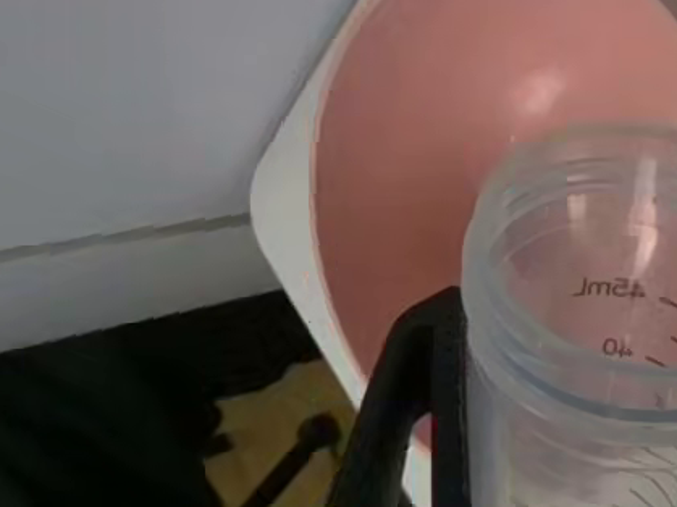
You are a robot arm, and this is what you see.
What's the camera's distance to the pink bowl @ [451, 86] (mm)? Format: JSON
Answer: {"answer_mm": 324}
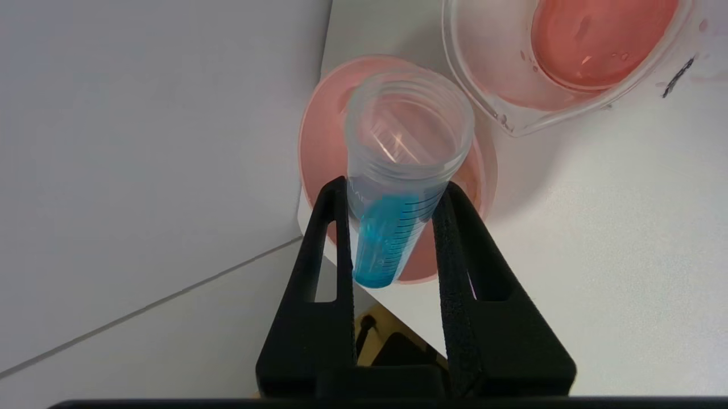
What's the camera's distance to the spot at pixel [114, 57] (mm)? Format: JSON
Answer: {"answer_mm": 218}
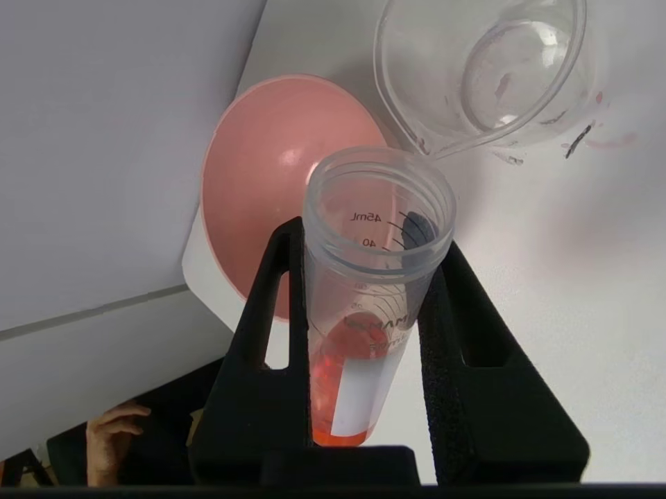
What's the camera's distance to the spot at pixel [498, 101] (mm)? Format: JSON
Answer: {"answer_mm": 268}
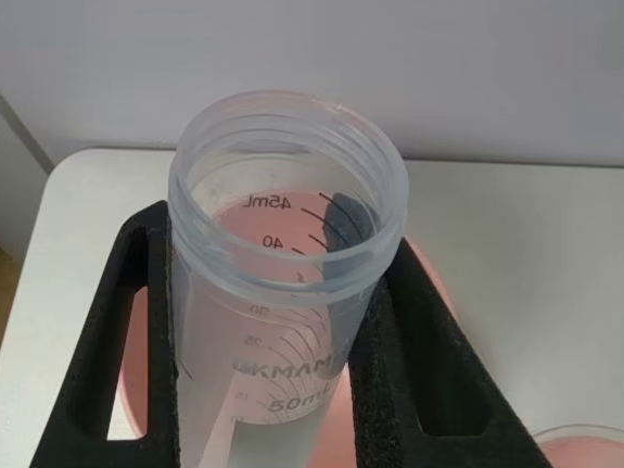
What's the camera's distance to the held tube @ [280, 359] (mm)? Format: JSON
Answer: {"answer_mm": 106}
